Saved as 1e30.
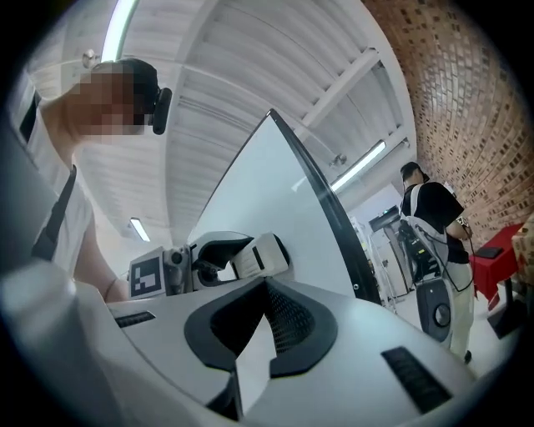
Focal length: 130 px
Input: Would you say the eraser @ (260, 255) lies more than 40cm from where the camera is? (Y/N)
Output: N
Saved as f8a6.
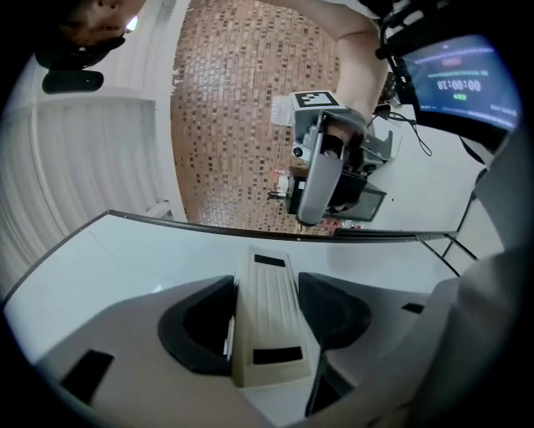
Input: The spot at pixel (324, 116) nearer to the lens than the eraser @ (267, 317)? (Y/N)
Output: N
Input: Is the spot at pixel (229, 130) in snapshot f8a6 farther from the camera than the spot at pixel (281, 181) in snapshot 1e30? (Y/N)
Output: Y
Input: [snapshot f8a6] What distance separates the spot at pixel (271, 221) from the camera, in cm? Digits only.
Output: 194
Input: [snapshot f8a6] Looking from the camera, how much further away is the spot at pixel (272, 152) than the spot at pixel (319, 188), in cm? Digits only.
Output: 127
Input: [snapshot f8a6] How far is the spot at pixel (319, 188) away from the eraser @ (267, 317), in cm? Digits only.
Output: 13
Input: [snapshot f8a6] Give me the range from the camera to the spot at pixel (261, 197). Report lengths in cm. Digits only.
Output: 172
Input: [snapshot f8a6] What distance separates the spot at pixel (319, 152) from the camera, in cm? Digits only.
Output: 13
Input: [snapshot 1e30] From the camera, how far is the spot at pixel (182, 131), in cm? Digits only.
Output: 134
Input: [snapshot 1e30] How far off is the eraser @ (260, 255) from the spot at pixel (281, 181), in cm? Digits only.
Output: 15
